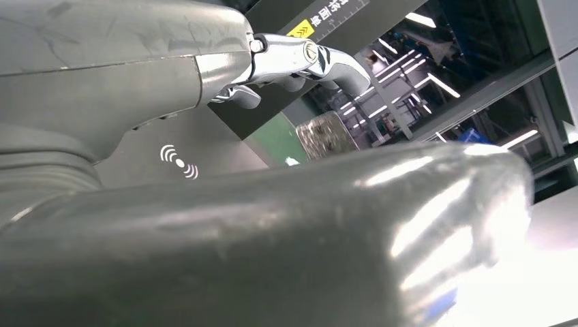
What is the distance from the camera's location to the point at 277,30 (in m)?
0.435

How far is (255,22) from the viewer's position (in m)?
0.432
